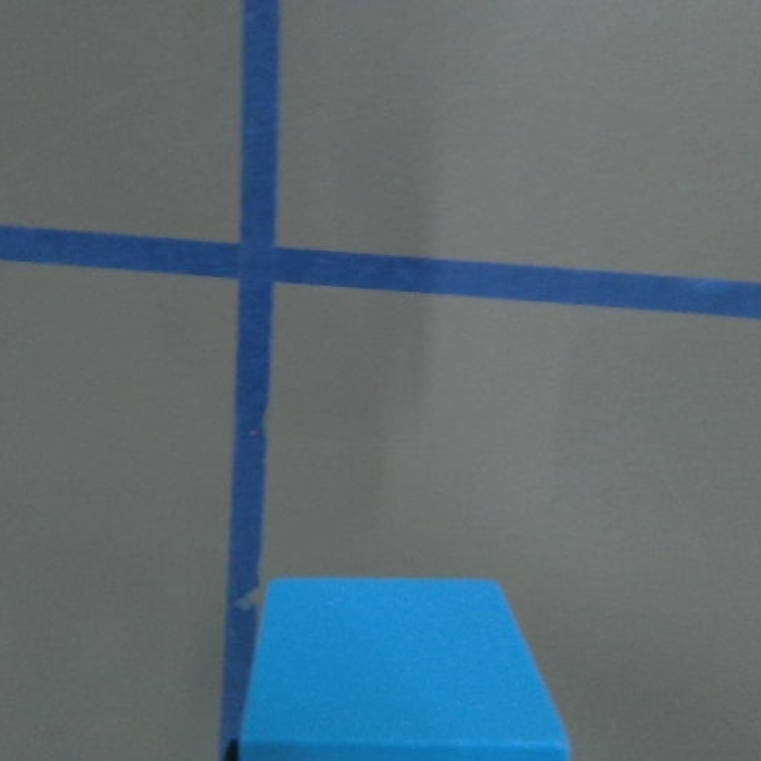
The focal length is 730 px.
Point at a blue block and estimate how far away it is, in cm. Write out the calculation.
Position in the image: (374, 669)
Edge pixels: (252, 669), (536, 669)
Apparent span = 536 - 252 = 284 px
Real span ~ 4.5 cm
Distance = focal length * real span / apparent span = 730 * 4.5 / 284 = 11.6 cm
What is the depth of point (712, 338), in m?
0.207
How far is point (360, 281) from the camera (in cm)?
20.7
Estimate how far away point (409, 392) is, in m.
0.213
